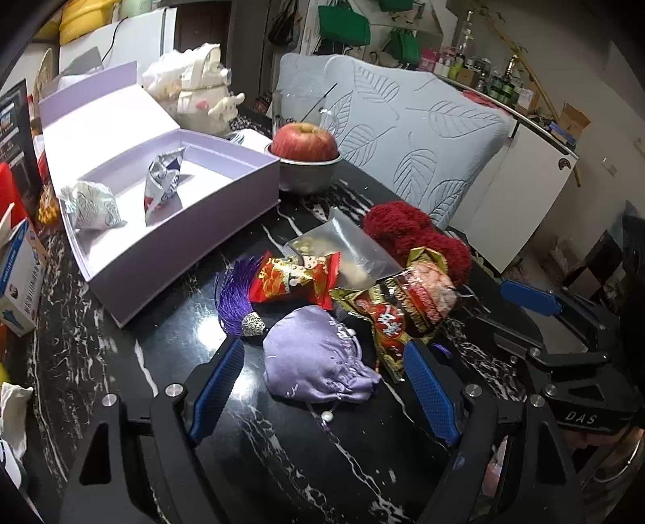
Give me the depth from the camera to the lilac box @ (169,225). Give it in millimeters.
Around 163 mm.
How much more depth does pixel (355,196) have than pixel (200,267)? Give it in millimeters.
Close to 115 mm.
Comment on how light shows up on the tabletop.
The glossy black surface shows bright reflections, including a glare spot near the purple tassel.
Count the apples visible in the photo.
One apple.
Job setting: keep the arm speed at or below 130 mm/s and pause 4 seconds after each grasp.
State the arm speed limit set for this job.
130 mm/s
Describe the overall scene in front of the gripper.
A glossy black marble-patterned table holds an open lilac box, a lilac drawstring pouch, a purple tassel, shiny candy wrappers and a fuzzy red item. An apple sits in a bowl further back, near a pale chair with a leaf pattern. Black gripper parts with blue pads reach in from the bottom and right, and a cluttered room is visible behind.
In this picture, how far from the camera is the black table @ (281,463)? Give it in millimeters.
The depth is 119 mm.
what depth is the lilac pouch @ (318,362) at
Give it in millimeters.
Somewhere near 135 mm.
